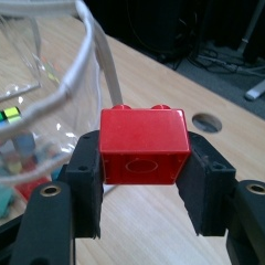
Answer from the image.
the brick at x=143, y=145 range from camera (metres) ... 0.08
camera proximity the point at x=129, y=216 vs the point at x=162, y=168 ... point at x=162, y=168
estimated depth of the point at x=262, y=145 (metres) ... 0.38
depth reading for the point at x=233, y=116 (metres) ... 0.42
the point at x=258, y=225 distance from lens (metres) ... 0.06
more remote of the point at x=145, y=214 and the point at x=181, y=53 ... point at x=181, y=53
